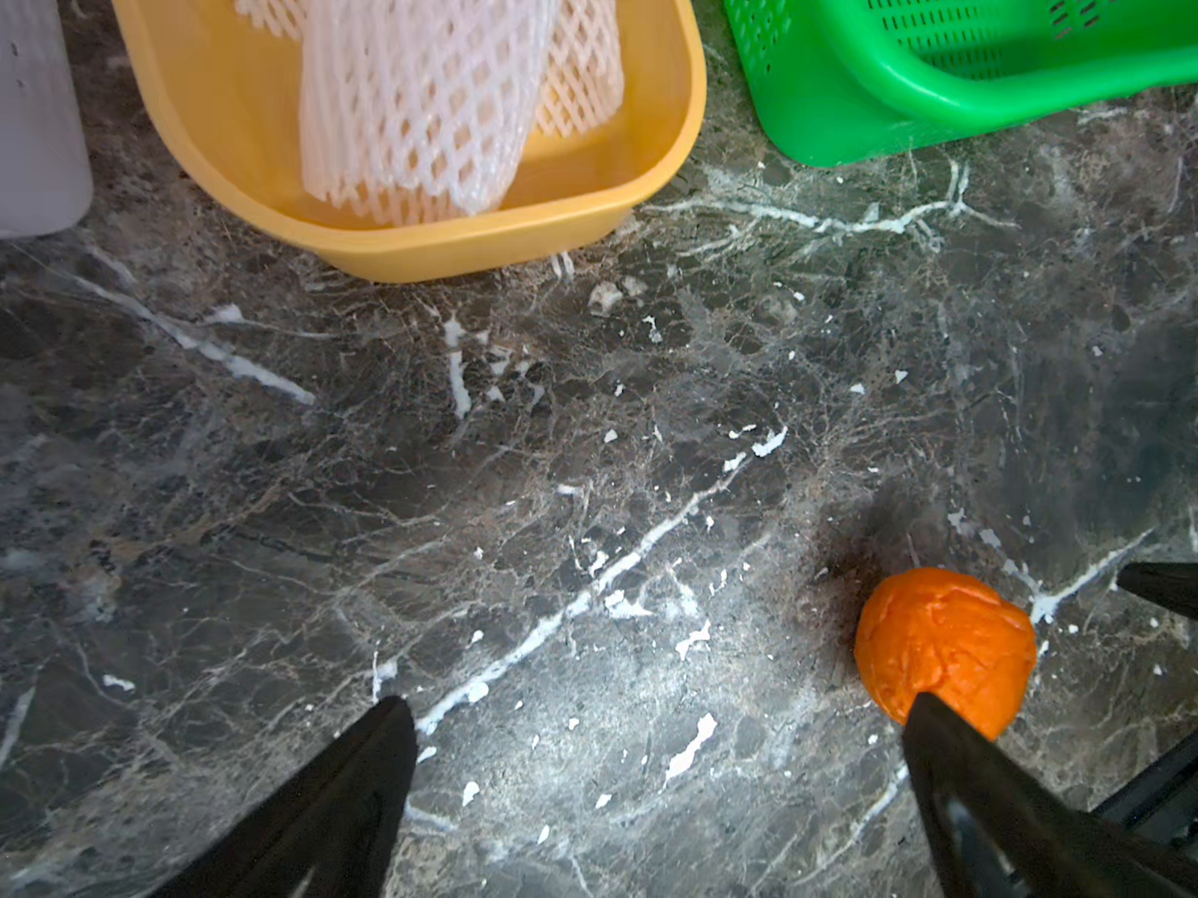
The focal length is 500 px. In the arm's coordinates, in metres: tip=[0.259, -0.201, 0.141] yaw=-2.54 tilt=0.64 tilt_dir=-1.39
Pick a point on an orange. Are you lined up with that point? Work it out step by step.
Orange: pixel (943, 637)
Spot straight below the gripper: (566, 594)
Error right in the image ≈ 0.141 m
Error up in the image ≈ -0.014 m
Image right, in the arm's axes = (cos(yaw), sin(yaw)) = (cos(-2.54), sin(-2.54)) = (-0.824, -0.566)
Image up, in the arm's axes = (-sin(yaw), cos(yaw)) = (0.566, -0.824)
Move = error right × image right + error up × image up = 0.141 × (-0.824, -0.566) + (-0.014) × (0.566, -0.824) = (-0.124, -0.068) m
Goal = tip + move = (0.259, -0.201) + (-0.124, -0.068) = (0.135, -0.269) m
Distance to move = √((-0.124)² + (-0.068)²) = 0.141 m
Lined up (within 0.02 m)? 0.141 ≥ 0.02, so no
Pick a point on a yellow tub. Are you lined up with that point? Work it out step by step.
Yellow tub: pixel (219, 76)
Spot straight below the gripper: (566, 594)
Error right in the image ≈ -0.121 m
Error up in the image ≈ 0.168 m
Image right, in the arm's axes = (cos(yaw), sin(yaw)) = (cos(-2.54), sin(-2.54)) = (-0.824, -0.566)
Image up, in the arm's axes = (-sin(yaw), cos(yaw)) = (0.566, -0.824)
Move = error right × image right + error up × image up = -0.121 × (-0.824, -0.566) + 0.168 × (0.566, -0.824) = (0.195, -0.070) m
Goal = tip + move = (0.259, -0.201) + (0.195, -0.070) = (0.454, -0.271) m
Distance to move = √(0.195² + (-0.070)²) = 0.207 m
Lined up (within 0.02 m)? 0.207 ≥ 0.02, so no
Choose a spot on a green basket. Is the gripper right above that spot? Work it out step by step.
Green basket: pixel (868, 76)
Spot straight below the gripper: (566, 594)
Error right in the image ≈ 0.081 m
Error up in the image ≈ 0.164 m
Image right, in the arm's axes = (cos(yaw), sin(yaw)) = (cos(-2.54), sin(-2.54)) = (-0.824, -0.566)
Image up, in the arm's axes = (-sin(yaw), cos(yaw)) = (0.566, -0.824)
Move = error right × image right + error up × image up = 0.081 × (-0.824, -0.566) + 0.164 × (0.566, -0.824) = (0.026, -0.181) m
Goal = tip + move = (0.259, -0.201) + (0.026, -0.181) = (0.285, -0.382) m
Distance to move = √(0.026² + (-0.181)²) = 0.183 m
Lined up (within 0.02 m)? 0.183 ≥ 0.02, so no
